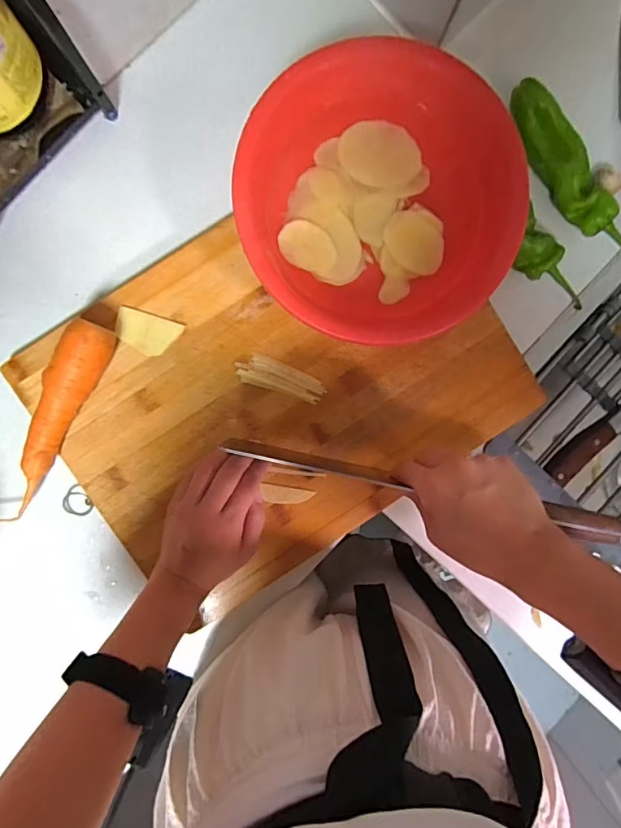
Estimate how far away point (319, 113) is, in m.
0.37
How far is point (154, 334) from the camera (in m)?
0.43
